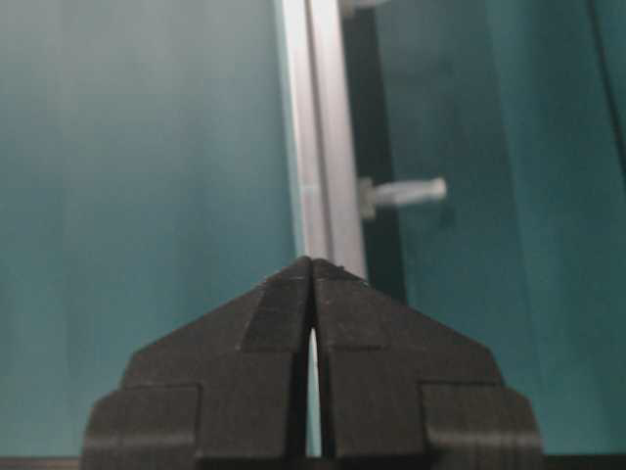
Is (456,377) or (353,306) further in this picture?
(353,306)

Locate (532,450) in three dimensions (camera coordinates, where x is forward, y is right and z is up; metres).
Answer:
(0.078, 0.027, -0.025)

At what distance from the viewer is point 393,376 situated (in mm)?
82

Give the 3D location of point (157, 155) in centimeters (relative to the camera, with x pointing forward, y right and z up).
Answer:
(38.9, -9.2, 5.5)

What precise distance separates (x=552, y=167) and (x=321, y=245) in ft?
0.48

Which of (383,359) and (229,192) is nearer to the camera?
(383,359)

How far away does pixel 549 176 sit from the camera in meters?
0.36

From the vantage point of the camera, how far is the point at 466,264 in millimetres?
362

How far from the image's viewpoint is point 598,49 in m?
0.37

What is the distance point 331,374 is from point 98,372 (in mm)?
314

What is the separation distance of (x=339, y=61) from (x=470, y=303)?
15.1cm

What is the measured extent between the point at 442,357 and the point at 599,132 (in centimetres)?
32.4

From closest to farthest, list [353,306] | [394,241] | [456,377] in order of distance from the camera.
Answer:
[456,377] < [353,306] < [394,241]

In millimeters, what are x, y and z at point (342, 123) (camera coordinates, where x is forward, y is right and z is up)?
(329, 17, 62)

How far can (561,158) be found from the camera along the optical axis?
365 mm

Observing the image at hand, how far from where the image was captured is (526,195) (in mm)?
365

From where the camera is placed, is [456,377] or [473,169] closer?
[456,377]

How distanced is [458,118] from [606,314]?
5.43 inches

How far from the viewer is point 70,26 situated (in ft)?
1.34

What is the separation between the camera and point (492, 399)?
0.257ft

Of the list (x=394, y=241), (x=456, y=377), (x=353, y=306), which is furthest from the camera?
(x=394, y=241)

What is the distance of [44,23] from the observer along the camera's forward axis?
41.1 centimetres
